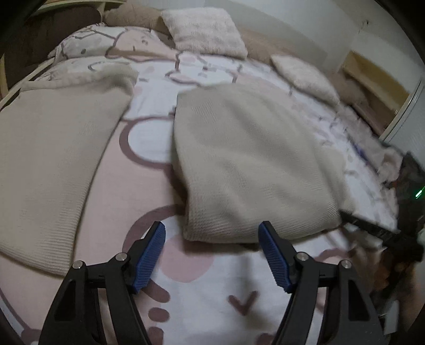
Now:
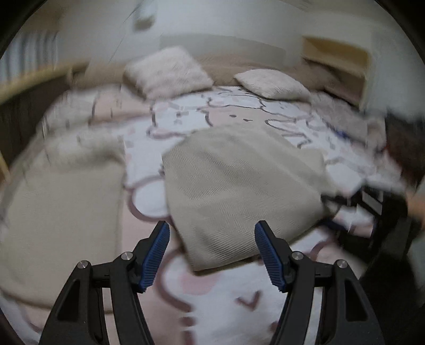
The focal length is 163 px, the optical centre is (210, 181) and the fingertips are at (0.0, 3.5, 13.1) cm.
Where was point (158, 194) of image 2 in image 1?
[161, 135]
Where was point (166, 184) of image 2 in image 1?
[175, 124]
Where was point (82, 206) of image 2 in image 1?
[66, 128]
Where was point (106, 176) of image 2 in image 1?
[106, 102]
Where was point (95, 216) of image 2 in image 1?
[76, 142]
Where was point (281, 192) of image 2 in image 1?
[308, 179]
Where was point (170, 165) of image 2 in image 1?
[186, 105]
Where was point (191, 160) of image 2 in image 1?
[211, 108]
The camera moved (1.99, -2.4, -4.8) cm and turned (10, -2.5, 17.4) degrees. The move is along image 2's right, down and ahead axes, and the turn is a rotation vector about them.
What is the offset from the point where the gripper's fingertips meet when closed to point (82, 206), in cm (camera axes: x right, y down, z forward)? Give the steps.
In image 1: (66, 128)
Lens distortion: too large to triangulate
Depth by eye ≈ 18.9 cm
Right of the camera ≈ -19.5 cm
Down from the camera ≈ 3.7 cm
Offset = (right, down, depth) - fingertips = (-19.5, 3.7, 18.9) - (0.0, 3.5, 13.1) = (-19.5, 0.2, 5.8) cm
If I closed now, would that point be between the fingertips? no
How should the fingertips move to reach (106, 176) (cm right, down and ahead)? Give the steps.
In image 1: (106, 102)
Lens distortion: too large to triangulate
Depth by eye ≈ 24.4 cm
Right of the camera ≈ -18.4 cm
Down from the camera ≈ -1.0 cm
Offset = (right, down, depth) - fingertips = (-18.4, -1.0, 24.4) - (0.0, 3.5, 13.1) = (-18.4, -4.5, 11.3) cm
If I closed now, would that point be between the fingertips? no
